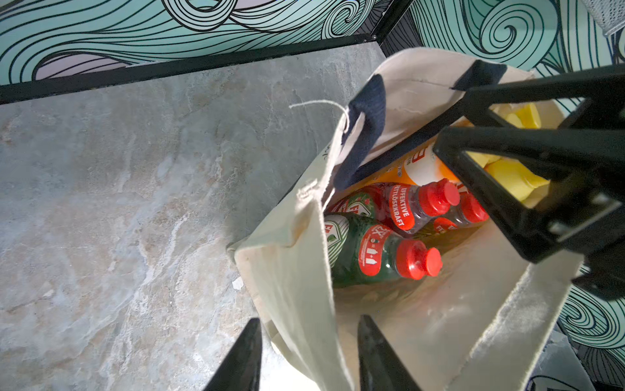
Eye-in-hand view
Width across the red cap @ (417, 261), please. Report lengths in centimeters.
3.9 cm
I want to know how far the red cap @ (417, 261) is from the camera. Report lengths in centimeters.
18.3 cm
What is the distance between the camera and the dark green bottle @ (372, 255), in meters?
0.207 m
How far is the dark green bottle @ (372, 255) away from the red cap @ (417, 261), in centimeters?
3.9 cm
